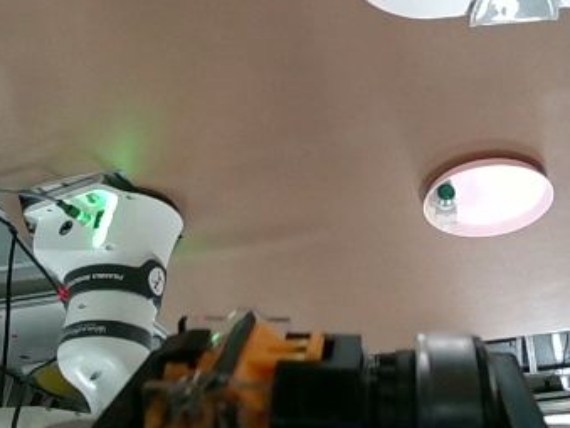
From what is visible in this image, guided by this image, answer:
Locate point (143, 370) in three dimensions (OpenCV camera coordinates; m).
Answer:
(-0.030, 0.034, 0.152)

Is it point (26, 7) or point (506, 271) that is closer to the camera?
point (26, 7)

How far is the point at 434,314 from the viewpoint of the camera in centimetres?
123.0

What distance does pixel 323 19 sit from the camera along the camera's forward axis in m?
0.644

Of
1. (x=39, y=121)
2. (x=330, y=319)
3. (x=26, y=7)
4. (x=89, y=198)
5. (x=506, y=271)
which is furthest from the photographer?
(x=330, y=319)

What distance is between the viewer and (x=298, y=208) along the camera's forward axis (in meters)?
0.940

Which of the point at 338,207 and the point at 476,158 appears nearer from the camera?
the point at 476,158

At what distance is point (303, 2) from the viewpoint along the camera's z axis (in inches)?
24.68

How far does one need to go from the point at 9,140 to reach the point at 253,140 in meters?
0.295

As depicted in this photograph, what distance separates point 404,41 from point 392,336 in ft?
2.620

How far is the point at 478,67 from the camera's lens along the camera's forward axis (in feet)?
2.252

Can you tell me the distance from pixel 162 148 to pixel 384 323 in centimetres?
62.9

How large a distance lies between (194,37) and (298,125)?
172 mm

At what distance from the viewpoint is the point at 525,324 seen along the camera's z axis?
1.268 m

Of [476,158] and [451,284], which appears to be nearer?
[476,158]

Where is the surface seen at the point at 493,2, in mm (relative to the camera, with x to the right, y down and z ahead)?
(143, -145, 423)

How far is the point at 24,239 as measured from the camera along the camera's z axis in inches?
40.05

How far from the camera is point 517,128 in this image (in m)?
0.769

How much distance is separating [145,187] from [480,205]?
0.459 meters

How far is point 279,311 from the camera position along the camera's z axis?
4.055 ft

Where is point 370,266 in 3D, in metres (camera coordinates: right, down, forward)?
(0.142, 0.085, 1.075)

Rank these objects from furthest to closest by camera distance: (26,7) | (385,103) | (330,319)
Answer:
(330,319)
(385,103)
(26,7)

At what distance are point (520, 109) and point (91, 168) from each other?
0.548 metres
